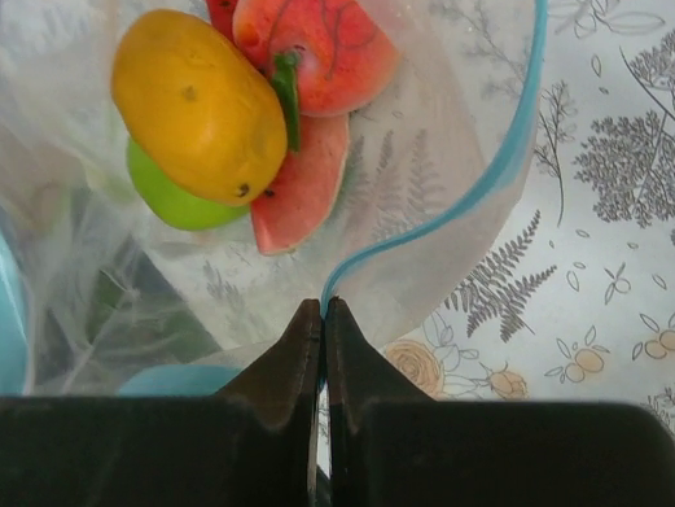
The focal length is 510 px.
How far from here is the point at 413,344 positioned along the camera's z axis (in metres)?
0.300

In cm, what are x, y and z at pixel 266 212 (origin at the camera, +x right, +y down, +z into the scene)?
(-3.5, -2.1, 25.2)

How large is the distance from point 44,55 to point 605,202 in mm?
428

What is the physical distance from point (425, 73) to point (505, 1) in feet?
0.160

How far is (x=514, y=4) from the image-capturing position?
0.232 metres

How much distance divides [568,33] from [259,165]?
14.9cm

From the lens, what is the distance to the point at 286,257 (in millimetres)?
334

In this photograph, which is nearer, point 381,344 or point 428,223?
point 428,223

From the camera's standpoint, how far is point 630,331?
0.239 m

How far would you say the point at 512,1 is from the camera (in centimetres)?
23.3

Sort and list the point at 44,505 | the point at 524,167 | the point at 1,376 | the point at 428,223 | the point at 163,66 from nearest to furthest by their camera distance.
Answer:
1. the point at 44,505
2. the point at 163,66
3. the point at 524,167
4. the point at 428,223
5. the point at 1,376

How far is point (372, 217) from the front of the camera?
0.295 meters

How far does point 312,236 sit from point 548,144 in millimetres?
146

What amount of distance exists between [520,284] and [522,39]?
11.8 centimetres

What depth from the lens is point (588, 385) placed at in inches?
10.00

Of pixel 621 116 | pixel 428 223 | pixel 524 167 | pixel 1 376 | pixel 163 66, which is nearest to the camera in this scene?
pixel 163 66

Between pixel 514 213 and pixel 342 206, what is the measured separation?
0.099 m

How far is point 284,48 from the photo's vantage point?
8.27 inches

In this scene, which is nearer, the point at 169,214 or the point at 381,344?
the point at 169,214

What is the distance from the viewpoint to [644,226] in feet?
0.742

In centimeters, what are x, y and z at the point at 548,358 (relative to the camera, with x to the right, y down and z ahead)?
(10.8, 5.3, 26.1)

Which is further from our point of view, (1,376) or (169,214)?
(1,376)

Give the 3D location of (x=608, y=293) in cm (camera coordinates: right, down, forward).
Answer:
(12.7, 1.9, 24.0)
